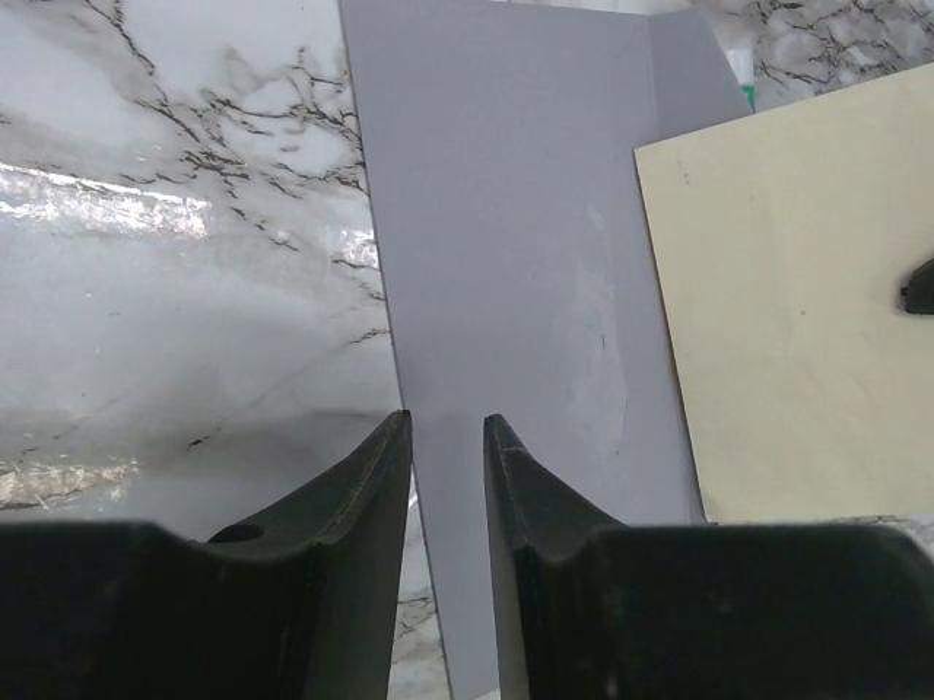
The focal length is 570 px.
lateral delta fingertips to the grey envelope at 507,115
About 1.8 centimeters to the right, I think.
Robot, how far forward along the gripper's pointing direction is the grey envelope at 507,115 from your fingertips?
Something like 9.0 centimeters.
